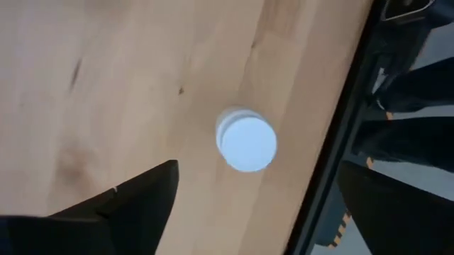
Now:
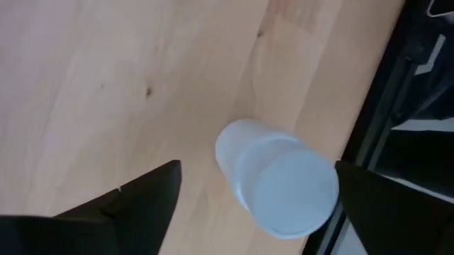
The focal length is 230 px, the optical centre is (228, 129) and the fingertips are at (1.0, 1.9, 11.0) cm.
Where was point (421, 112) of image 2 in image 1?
[383, 92]
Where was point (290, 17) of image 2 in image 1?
[275, 31]
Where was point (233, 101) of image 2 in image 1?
[237, 96]
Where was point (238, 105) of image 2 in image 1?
[241, 98]
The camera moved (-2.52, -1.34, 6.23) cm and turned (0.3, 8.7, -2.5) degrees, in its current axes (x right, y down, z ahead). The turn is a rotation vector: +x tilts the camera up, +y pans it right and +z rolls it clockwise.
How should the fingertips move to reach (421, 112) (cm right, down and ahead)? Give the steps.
Match in image 1: (383, 92)
Lens distortion: small
Without the rotation = (383, 92) rotated by (-0.3, -8.7, 2.5) degrees = (338, 102)
Disparity in x = 338 − 421 = -83 px
Pixels from centre = 338 − 228 = 110 px
Depth = (focal length × move right − pixels from centre × move ahead) / disparity = (230 × (-2.52) − 110 × 6.23) / (-83) = (-579.6 − 685.3) / (-83) = -1264.9 / (-83) = 15.2 cm
Right of the camera ≈ 12.9 cm
Down from the camera ≈ -1.2 cm
Offset = (right, down, depth) − fingertips = (12.9, -1.2, 15.2) − (1.0, 1.9, 11.0) = (11.9, -3.1, 4.2) cm
Between the fingers? no
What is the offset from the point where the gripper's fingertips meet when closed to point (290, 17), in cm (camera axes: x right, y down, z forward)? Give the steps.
Match in image 1: (275, 31)
Lens distortion: small
Without the rotation = (275, 31) rotated by (-0.3, -8.7, 2.5) degrees = (243, 36)
Disparity in x = 243 − 290 = -47 px
Pixels from centre = 243 − 228 = 15 px
Depth = (focal length × move right − pixels from centre × move ahead) / disparity = (230 × (-2.52) − 15 × 6.23) / (-47) = (-579.6 − 93.45) / (-47) = -673.05 / (-47) = 14.3 cm
Right of the camera = (x − centre x) × depth / focal length = (290 − 228) × 14.3 / 230 = 3.9 cm
Down from the camera = (y − centre y) × depth / focal length = (17 − 129) × 14.3 / 230 = -7.0 cm
Offset = (right, down, depth) − fingertips = (3.9, -7.0, 14.3) − (1.0, 1.9, 11.0) = (2.9, -8.9, 3.3) cm
Between the fingers? no
